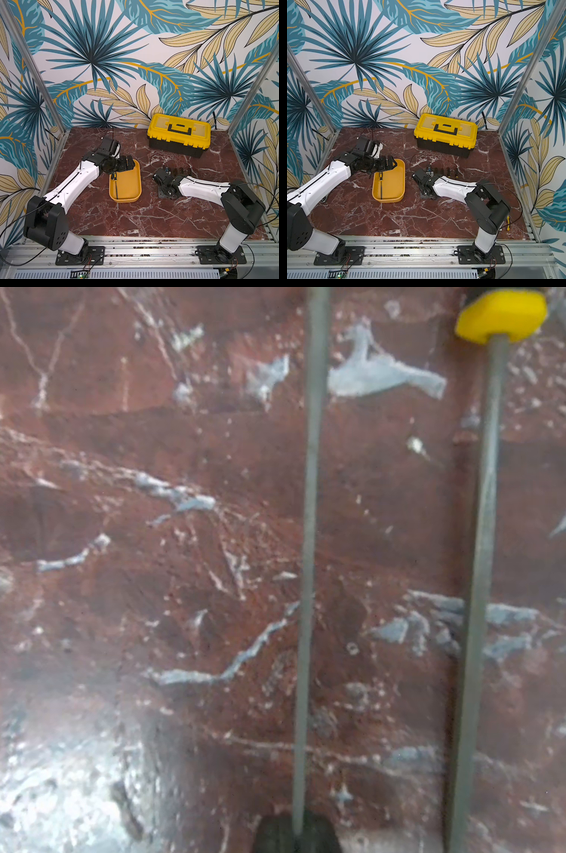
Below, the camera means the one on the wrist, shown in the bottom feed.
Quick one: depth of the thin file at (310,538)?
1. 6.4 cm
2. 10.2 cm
2
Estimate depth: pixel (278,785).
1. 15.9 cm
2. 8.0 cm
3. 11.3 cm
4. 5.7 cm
3
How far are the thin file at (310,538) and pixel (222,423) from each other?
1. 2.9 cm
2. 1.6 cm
1
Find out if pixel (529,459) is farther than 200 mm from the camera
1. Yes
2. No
2
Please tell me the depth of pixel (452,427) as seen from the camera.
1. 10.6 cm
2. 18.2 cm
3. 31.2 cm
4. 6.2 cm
1
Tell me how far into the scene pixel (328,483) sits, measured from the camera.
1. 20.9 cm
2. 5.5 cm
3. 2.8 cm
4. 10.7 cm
4
